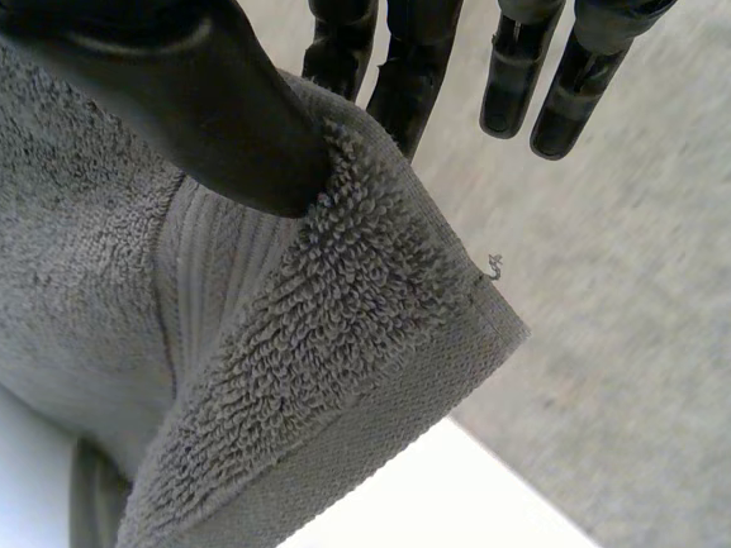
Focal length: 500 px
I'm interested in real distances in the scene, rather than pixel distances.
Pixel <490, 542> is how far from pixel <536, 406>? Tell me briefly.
Roughly 18 centimetres.
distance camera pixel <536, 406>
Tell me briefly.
Close to 66 centimetres.
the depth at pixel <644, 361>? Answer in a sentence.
I'd say 60 centimetres.
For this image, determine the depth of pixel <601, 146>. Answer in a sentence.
The camera is 60 centimetres from pixel <601, 146>.
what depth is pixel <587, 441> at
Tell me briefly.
Estimated at 64 centimetres.
